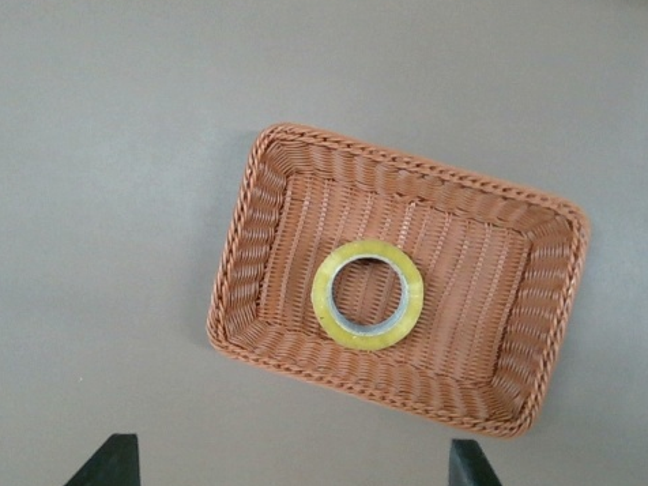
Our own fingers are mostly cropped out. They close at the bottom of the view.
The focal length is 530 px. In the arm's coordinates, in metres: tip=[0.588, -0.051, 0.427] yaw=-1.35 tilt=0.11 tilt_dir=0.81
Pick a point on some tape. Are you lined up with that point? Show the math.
Tape: pixel (355, 336)
Spot straight below the gripper: (343, 328)
Gap right in the image ~ 0.012 m
Gap up in the image ~ -0.010 m
Image right, in the arm's axes = (cos(yaw), sin(yaw)) = (cos(-1.35), sin(-1.35)) = (0.219, -0.976)
Image up, in the arm's axes = (-sin(yaw), cos(yaw)) = (0.976, 0.219)
Move = gap right * image right + gap up * image up = 0.012 * (0.219, -0.976) + (-0.010) * (0.976, 0.219) = (-0.007, -0.014) m
New position = tip + move = (0.588, -0.051) + (-0.007, -0.014) = (0.581, -0.065) m
Length of the move = sqrt((-0.007)**2 + (-0.014)**2) = 0.016 m
Lined up (within 0.02 m)? 0.016 < 0.02, so yes
